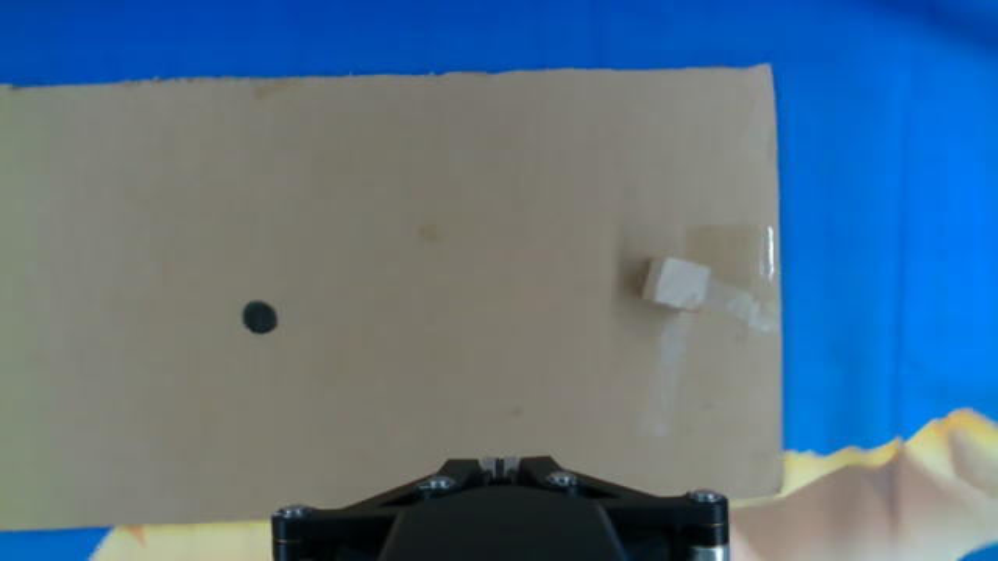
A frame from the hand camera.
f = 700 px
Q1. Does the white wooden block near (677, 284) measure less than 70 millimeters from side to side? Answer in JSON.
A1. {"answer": true}

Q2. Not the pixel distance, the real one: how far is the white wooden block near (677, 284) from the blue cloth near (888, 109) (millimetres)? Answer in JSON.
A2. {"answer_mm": 194}

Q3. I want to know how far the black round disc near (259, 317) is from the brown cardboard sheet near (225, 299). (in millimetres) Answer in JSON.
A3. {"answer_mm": 25}

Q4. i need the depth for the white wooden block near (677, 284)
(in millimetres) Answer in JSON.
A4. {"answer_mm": 458}

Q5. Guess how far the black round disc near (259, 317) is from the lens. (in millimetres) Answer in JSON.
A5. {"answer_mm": 457}

